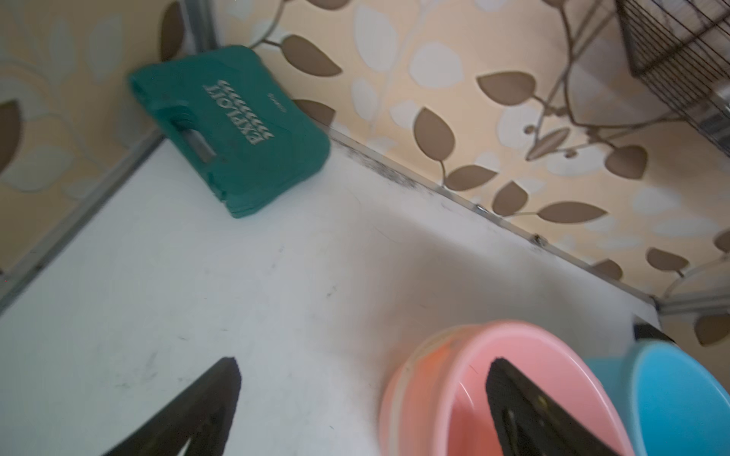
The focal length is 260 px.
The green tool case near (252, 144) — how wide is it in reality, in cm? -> 24.6
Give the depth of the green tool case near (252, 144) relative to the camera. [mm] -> 372
